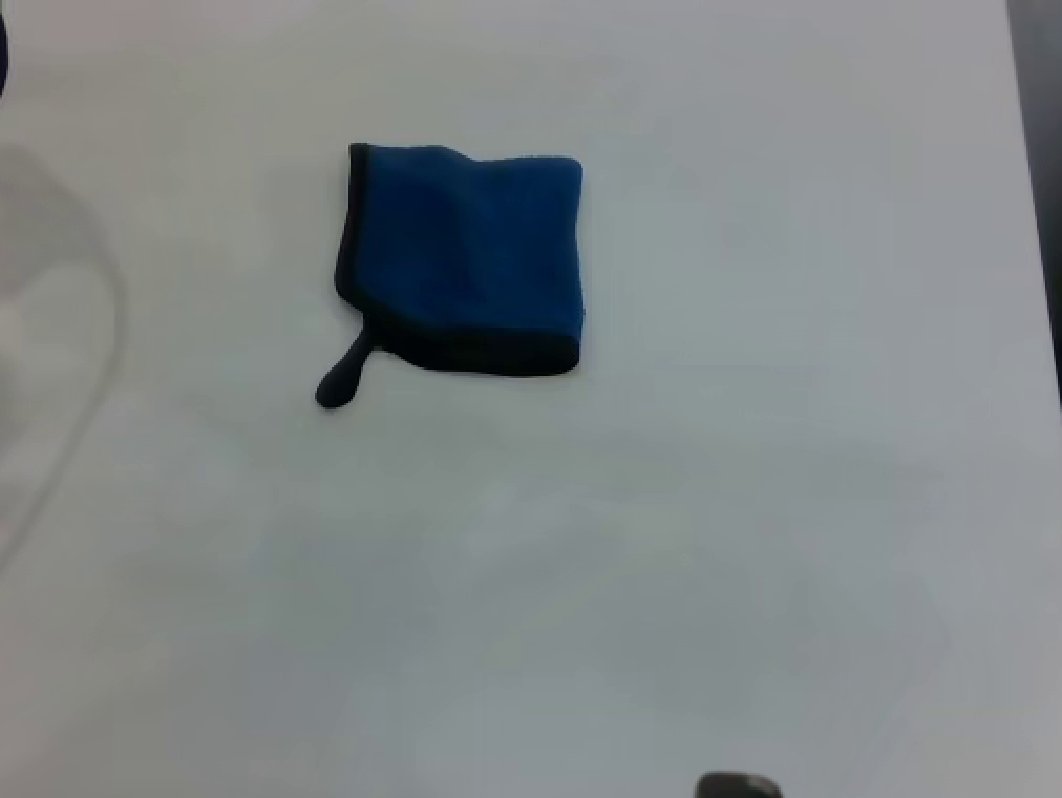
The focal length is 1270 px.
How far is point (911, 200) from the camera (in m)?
0.611
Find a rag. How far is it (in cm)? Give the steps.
Pixel: (466, 253)
Opposite edges: (334, 275), (579, 288)
Size in the image = √((579 - 334)² + (288 - 275)²) = 245 px
True size ≈ 11.1 cm
Depth = focal length × true size / size in the image = 1270 × 11.1 / 245 = 57.5 cm
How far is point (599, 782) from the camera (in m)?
0.479
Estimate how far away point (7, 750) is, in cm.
48.6
